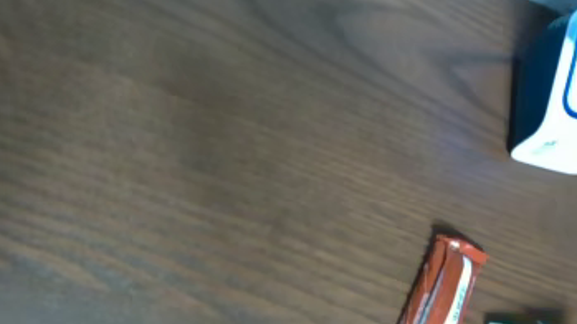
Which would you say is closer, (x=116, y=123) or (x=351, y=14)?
(x=116, y=123)

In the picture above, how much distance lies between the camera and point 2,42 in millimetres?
379

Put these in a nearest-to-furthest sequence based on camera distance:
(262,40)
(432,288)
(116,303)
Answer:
(116,303) → (432,288) → (262,40)

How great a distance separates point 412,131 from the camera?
17.26 inches

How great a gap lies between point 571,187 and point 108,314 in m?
0.395

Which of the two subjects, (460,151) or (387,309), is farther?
(460,151)

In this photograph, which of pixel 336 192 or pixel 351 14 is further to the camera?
pixel 351 14

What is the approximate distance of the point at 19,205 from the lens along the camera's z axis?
0.357 metres

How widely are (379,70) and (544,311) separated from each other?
247mm

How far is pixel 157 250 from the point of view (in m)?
0.370

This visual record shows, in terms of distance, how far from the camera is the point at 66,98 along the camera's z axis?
380 mm

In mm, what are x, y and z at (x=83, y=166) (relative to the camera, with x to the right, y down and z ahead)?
(-134, 3, 372)

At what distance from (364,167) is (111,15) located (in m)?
0.216

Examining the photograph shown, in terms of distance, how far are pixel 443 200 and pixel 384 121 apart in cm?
8.2

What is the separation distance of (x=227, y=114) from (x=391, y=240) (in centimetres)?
15.7

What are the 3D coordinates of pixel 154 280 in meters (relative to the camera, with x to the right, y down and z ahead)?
(-0.088, 0.079, 0.365)

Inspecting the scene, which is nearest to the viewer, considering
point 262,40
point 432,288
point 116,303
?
point 116,303

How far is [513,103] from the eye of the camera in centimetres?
47.2

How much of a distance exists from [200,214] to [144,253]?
0.148 feet

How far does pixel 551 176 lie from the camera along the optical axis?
461 millimetres

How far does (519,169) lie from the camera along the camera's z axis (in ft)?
1.493

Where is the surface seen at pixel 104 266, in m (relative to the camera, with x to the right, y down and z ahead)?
(-0.118, 0.068, 0.360)

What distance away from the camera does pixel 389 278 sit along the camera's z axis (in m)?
0.403
